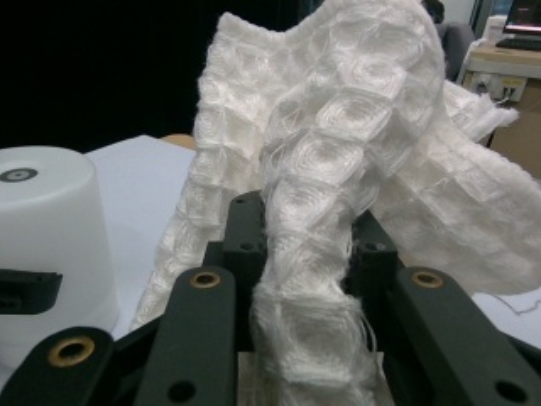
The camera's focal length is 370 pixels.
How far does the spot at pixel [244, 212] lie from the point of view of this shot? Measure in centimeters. 9.5
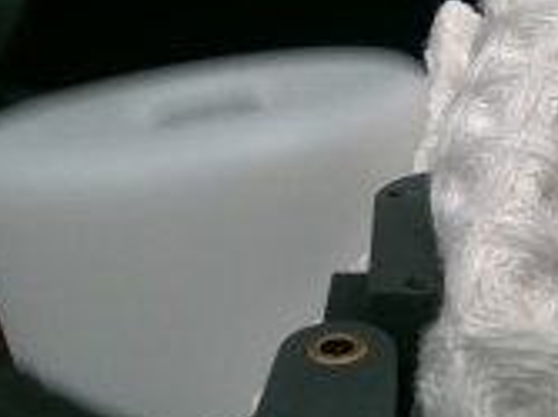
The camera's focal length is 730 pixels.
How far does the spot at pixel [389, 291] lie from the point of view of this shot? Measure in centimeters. 7.8
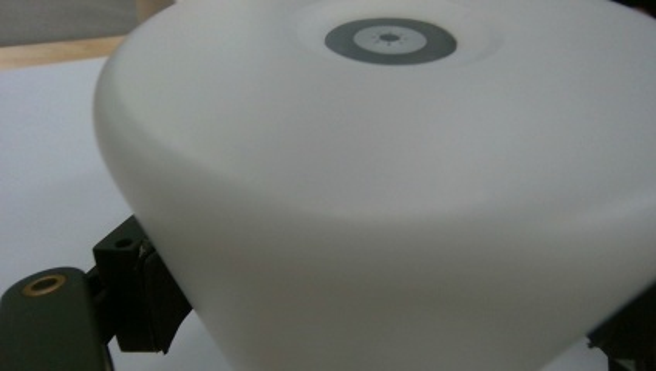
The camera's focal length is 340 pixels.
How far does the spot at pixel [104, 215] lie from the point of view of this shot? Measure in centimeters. 20.7
